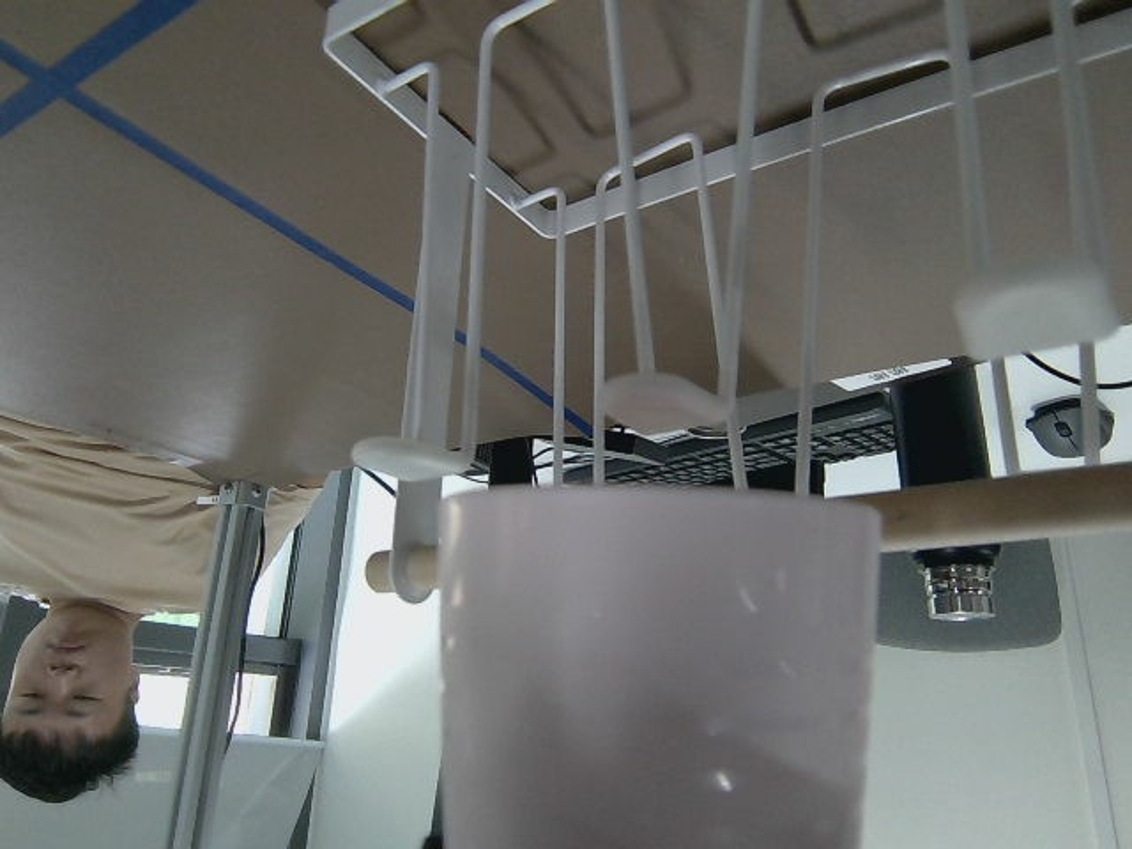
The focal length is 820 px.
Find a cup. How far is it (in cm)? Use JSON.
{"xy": [658, 650], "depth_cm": 10.8}
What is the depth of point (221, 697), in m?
0.726
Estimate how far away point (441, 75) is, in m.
0.288
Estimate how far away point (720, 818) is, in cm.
10.9
